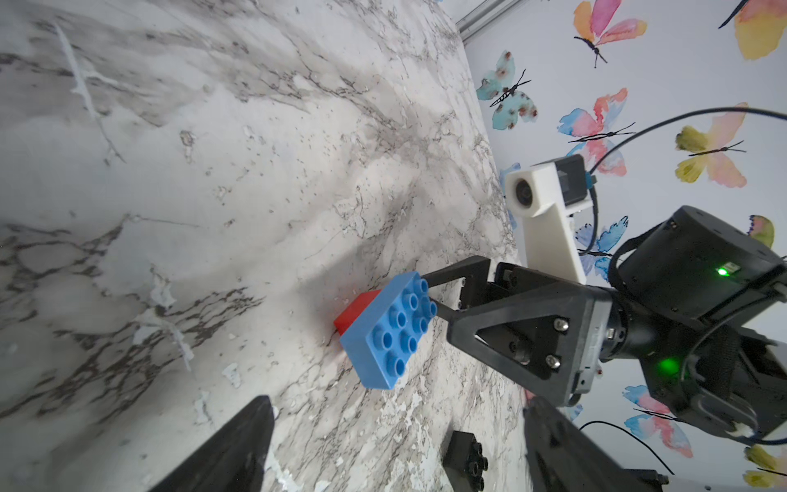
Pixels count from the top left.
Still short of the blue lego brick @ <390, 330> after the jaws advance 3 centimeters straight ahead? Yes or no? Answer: Yes
